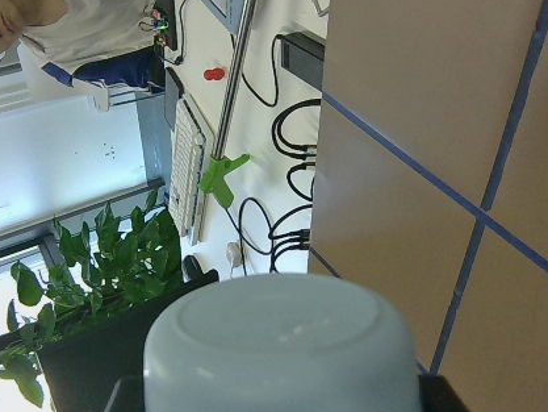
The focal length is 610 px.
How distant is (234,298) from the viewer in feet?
0.453

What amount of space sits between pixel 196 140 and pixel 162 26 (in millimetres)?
237

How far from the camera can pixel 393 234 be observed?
2.181ft

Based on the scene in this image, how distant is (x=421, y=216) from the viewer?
0.614 m

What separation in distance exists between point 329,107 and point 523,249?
268mm

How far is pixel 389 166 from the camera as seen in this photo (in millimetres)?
630

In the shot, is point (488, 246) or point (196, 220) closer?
point (488, 246)

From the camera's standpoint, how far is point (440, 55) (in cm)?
51.8

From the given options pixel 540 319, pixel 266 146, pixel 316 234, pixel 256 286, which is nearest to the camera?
pixel 256 286

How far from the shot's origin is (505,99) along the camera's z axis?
1.568 feet

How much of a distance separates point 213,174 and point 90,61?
688 millimetres

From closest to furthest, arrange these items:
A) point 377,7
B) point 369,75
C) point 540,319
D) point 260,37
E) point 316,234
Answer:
point 540,319
point 377,7
point 369,75
point 316,234
point 260,37

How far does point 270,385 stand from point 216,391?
0.010m

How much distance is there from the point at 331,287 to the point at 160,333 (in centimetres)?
4.0

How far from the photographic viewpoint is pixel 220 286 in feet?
0.474

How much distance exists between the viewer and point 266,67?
0.926 m

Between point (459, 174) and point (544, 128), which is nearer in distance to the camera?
point (544, 128)

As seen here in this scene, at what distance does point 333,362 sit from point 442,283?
1.758 ft

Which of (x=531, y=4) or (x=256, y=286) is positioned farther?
(x=531, y=4)

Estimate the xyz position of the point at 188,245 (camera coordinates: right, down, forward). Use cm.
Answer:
(-22.8, 10.5, 162.3)

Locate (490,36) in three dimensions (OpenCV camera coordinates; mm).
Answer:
(163, -128, 468)

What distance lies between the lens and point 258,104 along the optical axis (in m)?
0.990

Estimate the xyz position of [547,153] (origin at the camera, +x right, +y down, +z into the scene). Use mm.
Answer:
(201, -39, 462)
